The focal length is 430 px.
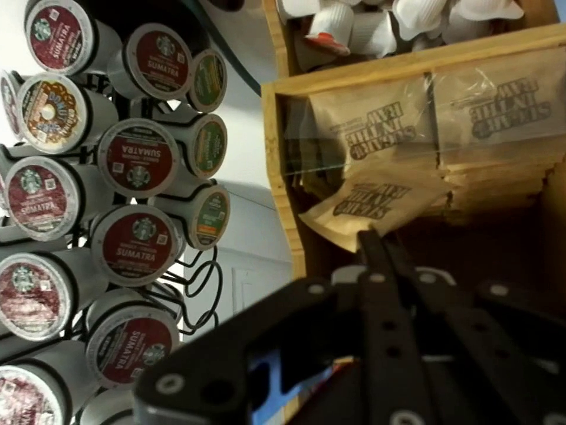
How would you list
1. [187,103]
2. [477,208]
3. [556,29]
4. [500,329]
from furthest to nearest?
1. [187,103]
2. [477,208]
3. [556,29]
4. [500,329]

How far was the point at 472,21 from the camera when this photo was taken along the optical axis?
286 millimetres

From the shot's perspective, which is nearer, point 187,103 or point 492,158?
point 492,158

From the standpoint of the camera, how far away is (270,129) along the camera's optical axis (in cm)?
21.9

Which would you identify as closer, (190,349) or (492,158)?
(190,349)

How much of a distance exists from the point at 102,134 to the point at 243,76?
0.526 feet

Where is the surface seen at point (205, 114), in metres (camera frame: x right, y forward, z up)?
(-0.057, 0.324, 0.073)

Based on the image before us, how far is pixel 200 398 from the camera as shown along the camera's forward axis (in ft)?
0.28

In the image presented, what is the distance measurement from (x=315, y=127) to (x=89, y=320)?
170 mm

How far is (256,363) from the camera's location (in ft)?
0.32

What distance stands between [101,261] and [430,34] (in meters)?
0.26

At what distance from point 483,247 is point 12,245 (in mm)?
321

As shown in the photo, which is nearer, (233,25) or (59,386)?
(59,386)

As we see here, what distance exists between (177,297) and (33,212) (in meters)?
0.15

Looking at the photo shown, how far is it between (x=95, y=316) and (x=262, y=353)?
184 millimetres

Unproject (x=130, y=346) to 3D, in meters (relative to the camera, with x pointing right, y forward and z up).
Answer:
(-0.083, 0.237, -0.073)

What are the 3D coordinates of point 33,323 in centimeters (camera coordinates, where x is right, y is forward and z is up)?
(-13.6, 24.1, -6.1)

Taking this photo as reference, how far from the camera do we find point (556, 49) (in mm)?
198

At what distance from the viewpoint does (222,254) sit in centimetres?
75.2

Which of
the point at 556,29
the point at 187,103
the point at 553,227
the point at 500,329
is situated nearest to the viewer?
the point at 500,329

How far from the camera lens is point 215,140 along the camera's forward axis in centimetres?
34.0

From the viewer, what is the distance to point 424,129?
215mm

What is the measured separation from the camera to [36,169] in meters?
0.26
